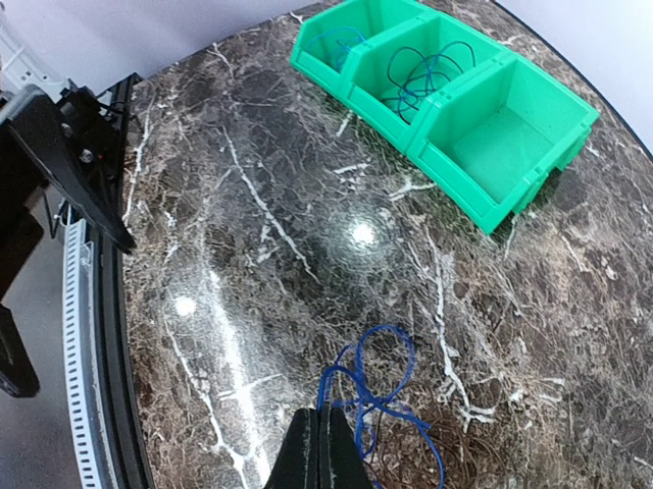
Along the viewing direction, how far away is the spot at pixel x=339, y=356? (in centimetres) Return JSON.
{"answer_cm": 31.2}
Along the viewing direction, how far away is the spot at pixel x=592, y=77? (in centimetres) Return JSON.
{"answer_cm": 37.9}
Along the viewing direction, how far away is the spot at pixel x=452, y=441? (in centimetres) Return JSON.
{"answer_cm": 25.7}
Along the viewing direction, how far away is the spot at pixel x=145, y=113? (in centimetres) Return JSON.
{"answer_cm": 54.2}
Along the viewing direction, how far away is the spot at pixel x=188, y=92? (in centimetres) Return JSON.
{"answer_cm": 53.4}
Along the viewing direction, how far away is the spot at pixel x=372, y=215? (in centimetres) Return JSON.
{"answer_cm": 36.1}
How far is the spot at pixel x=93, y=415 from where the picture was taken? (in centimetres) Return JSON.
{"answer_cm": 33.4}
